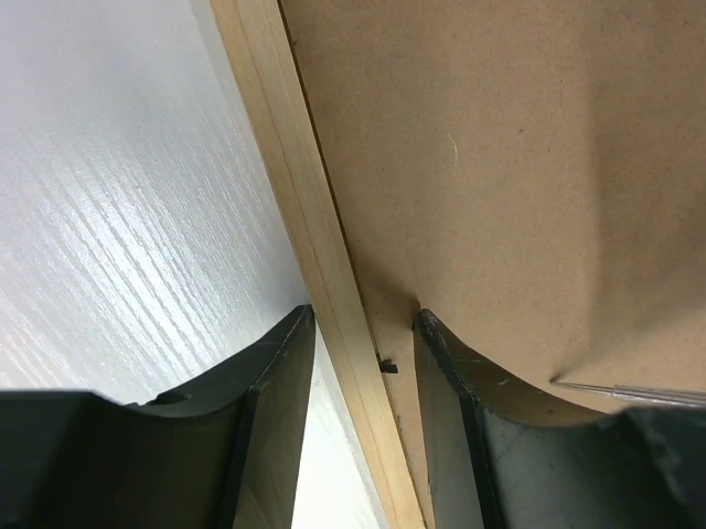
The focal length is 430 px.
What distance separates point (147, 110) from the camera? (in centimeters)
Close to 11.4 cm.
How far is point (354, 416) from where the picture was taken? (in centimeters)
It's roughly 16.1 cm from the lens.
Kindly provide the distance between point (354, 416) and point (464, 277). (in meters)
roughly 0.066 m
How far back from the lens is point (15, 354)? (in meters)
Approximately 0.139 m.
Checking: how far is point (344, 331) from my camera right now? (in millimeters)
Somewhere near 145 mm.
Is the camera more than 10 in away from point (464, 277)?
no
